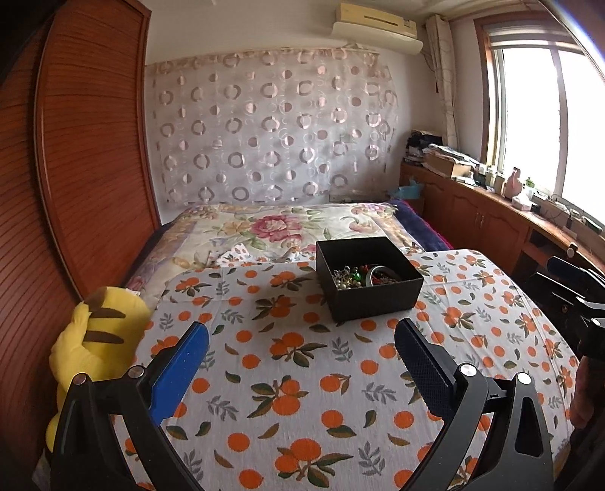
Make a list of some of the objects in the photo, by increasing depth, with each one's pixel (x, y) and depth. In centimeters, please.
- black box: [345, 305], 28.3 cm
- floral bed: [270, 233], 113.7 cm
- brown wooden cabinet: [463, 217], 137.0 cm
- cardboard box: [447, 167], 147.2 cm
- brown wooden cabinet: [436, 199], 164.3 cm
- blue plastic bag: [413, 191], 177.6 cm
- patterned sheer curtain: [281, 125], 179.5 cm

